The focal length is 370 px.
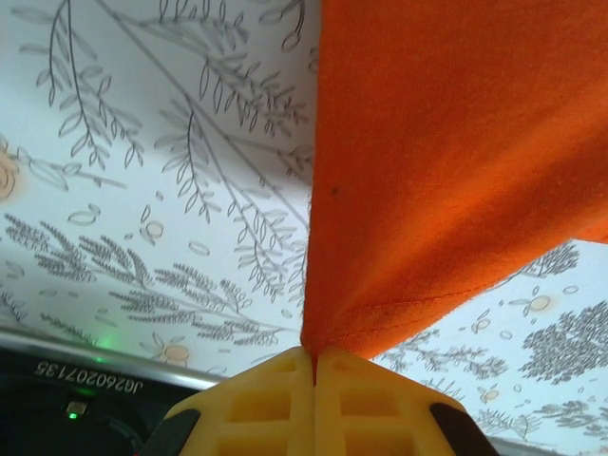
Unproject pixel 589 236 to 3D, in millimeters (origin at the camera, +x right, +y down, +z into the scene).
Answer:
(109, 3, 141)

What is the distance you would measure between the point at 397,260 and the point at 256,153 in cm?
5.7

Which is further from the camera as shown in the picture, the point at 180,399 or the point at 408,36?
the point at 180,399

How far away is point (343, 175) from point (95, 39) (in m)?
0.075

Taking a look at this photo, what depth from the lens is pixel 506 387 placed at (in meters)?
0.202

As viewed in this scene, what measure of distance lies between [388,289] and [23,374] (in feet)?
0.524

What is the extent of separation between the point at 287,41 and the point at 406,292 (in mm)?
86

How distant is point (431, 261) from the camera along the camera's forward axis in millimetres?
124

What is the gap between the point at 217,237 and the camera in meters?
0.132

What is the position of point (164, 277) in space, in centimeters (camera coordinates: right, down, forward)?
(-5.5, 1.9, 14.1)

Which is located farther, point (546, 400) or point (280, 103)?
point (546, 400)

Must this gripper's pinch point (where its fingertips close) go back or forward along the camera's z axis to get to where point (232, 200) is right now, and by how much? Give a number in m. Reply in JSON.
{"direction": "forward", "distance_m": 0.031}

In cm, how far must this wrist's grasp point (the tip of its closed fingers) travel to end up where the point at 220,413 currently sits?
3.6

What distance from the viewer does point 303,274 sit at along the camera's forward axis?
0.145 m

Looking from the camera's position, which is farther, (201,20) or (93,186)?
(93,186)

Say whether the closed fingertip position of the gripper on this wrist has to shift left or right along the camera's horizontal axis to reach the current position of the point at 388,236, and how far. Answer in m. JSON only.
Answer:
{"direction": "right", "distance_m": 0.023}

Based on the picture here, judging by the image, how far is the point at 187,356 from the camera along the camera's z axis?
0.169 metres

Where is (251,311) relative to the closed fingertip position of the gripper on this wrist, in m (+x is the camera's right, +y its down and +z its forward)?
(-0.025, 0.000, 0.061)

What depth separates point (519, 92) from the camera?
0.103 meters

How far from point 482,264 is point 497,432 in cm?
16.8

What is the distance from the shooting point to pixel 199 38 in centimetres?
9.6

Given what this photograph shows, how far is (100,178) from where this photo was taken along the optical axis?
0.117 m

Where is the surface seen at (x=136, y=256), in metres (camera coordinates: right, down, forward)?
(-0.062, 0.010, 0.134)

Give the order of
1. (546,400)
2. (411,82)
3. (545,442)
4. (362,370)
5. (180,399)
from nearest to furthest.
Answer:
(362,370) < (411,82) < (180,399) < (546,400) < (545,442)

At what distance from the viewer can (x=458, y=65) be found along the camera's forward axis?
0.098 meters

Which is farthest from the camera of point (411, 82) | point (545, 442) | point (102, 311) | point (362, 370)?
point (545, 442)
